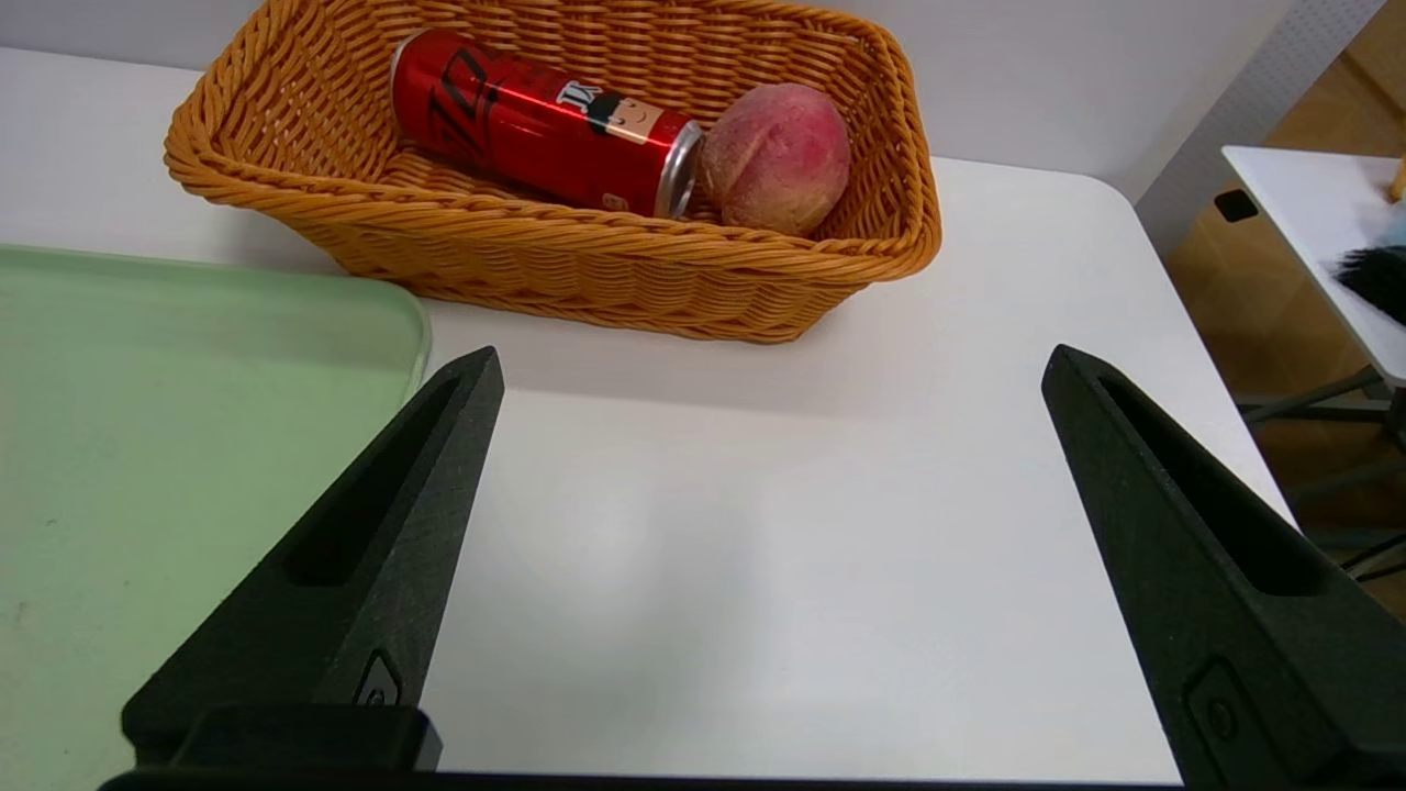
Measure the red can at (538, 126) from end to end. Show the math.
True size: about 15.8 cm
Opposite edges: (391, 74), (693, 182)
Size in the image = sqrt((693 - 391)^2 + (182 - 74)^2) = 321 px
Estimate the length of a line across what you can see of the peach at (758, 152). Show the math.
True size: about 7.1 cm
Opposite edges: (704, 143), (849, 168)
Size in the image = sqrt((849 - 704)^2 + (168 - 143)^2) = 147 px
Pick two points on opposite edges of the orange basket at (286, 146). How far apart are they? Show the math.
True size: about 29.5 cm
Opposite edges: (170, 171), (930, 171)
Size in the image = 930 - 170 = 760 px
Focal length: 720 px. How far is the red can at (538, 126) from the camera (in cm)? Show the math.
Distance = focal length * true size / size in the image = 720 * 15.8 / 321 = 35.4 cm
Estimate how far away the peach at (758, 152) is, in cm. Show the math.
Distance = focal length * true size / size in the image = 720 * 7.1 / 147 = 34.8 cm
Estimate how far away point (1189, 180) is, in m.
1.29
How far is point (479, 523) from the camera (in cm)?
28.4
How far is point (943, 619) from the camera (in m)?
0.29
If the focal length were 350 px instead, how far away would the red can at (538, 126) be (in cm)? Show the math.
Distance = focal length * true size / size in the image = 350 * 15.8 / 321 = 17.2 cm
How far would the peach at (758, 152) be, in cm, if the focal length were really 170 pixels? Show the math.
Distance = focal length * true size / size in the image = 170 * 7.1 / 147 = 8.2 cm
